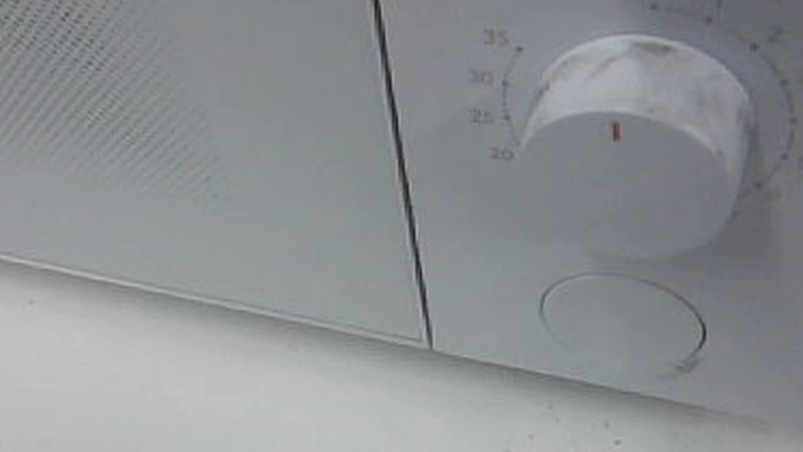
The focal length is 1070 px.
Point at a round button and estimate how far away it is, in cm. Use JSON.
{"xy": [618, 326], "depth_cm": 23.1}
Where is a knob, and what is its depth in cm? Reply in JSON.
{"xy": [640, 140], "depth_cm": 16.3}
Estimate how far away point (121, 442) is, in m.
0.281
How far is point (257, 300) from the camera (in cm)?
27.0
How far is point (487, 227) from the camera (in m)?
0.217
